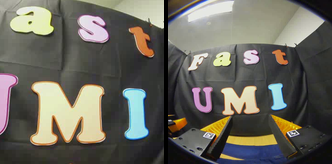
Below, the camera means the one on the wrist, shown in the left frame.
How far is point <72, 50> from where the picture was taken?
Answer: about 0.745 m
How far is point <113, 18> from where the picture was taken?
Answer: about 0.948 m
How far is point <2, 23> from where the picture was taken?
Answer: about 0.658 m
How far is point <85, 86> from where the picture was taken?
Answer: about 0.690 m
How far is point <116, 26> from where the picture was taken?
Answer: about 0.933 m
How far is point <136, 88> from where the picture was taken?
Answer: about 0.756 m
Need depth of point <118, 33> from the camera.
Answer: about 0.912 m
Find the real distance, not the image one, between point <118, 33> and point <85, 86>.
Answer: about 0.487 m
